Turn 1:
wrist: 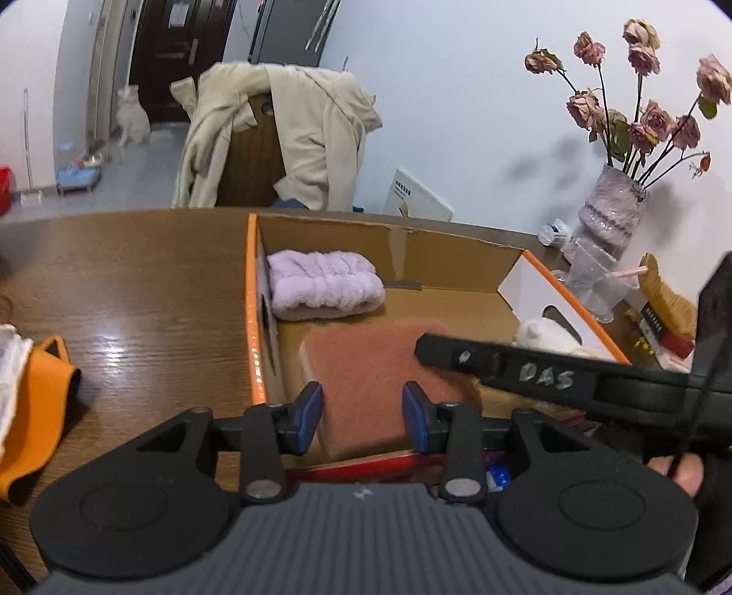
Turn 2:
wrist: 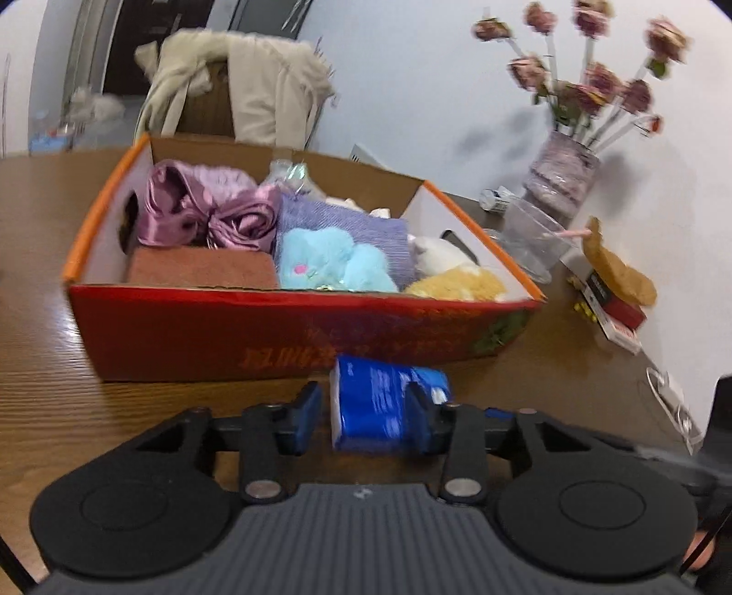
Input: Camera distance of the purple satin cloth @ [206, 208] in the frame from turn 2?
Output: 22.7 centimetres from the camera.
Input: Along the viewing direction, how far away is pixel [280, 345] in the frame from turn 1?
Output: Around 25.6 centimetres.
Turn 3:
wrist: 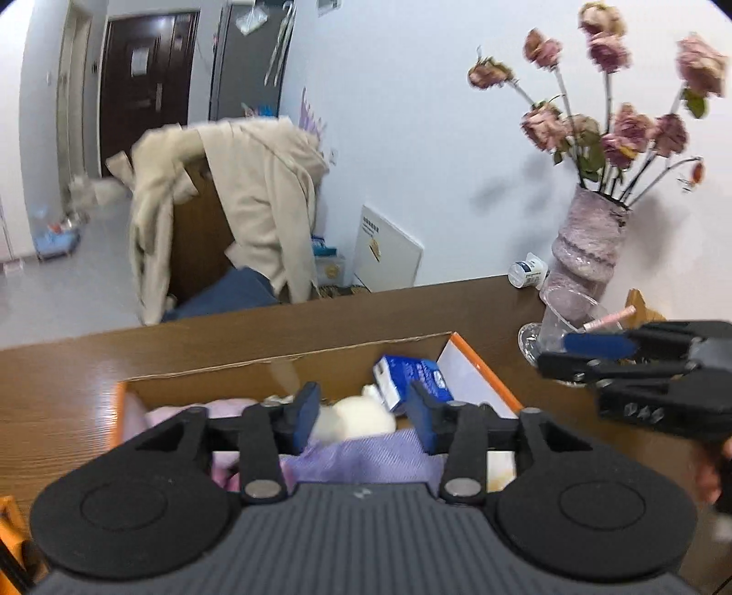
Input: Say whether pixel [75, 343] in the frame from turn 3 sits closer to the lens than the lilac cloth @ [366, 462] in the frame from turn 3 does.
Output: no
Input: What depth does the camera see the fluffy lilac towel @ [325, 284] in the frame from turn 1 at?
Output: Around 27.4 centimetres.
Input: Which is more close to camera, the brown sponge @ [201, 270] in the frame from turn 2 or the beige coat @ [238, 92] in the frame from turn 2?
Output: Should be the brown sponge.
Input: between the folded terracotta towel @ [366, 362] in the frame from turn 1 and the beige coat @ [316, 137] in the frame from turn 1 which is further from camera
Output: The farther one is the beige coat.
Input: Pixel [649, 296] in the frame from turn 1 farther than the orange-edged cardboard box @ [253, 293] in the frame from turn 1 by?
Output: That's about 25.1 centimetres.
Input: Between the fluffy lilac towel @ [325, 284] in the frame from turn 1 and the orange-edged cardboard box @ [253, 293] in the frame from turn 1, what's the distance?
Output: 8.8 centimetres
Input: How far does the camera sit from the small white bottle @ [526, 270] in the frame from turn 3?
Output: I'd estimate 60.7 centimetres.
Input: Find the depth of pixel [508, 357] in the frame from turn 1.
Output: About 11.5 centimetres from the camera.
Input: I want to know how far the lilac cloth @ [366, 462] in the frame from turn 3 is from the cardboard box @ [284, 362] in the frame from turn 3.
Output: Straight line: 10.8 centimetres.
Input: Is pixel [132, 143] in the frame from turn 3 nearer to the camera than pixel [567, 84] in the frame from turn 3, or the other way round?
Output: Pixel [567, 84] in the frame from turn 3 is closer.
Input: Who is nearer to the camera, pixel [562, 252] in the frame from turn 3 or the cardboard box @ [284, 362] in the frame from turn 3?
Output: The nearer one is the cardboard box @ [284, 362] in the frame from turn 3.
